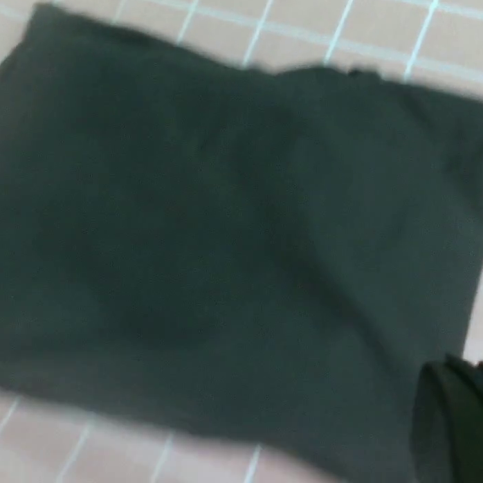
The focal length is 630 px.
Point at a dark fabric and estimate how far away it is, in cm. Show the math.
Location: (184, 238)
Edge pixels: (131, 420), (225, 66)
Size in the image = √((225 − 131)² + (420 − 66)²) = 366 px
Actual size ≈ 19.8 cm
Distance from the camera = focal length × actual size / size in the image = 630 × 19.8 / 366 = 34.1 cm
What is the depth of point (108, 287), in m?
0.342
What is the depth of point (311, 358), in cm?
30.2
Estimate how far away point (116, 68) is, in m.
0.362
